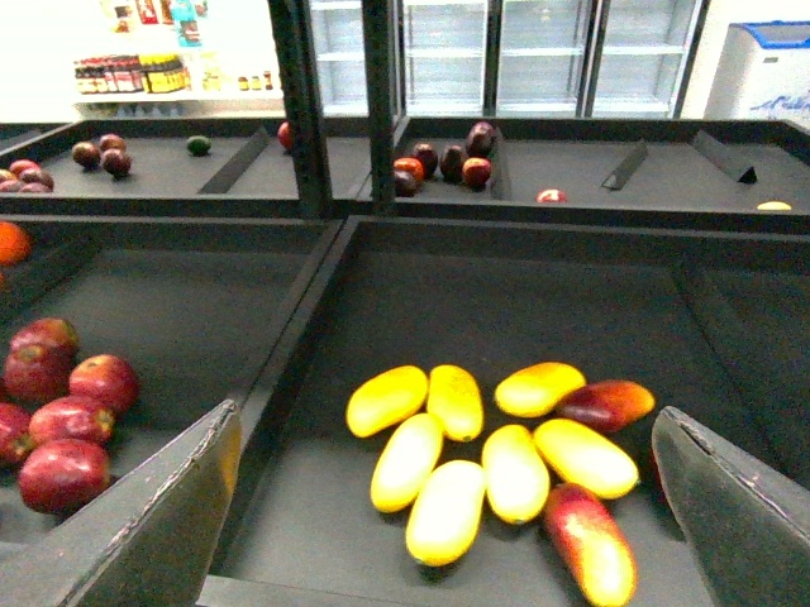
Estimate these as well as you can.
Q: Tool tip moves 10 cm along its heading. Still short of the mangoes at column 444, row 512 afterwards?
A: yes
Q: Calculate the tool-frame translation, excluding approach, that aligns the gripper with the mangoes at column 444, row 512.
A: right 2.9 cm; down 34.2 cm
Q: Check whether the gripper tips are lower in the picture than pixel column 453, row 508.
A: no
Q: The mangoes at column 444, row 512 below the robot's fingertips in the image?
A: yes
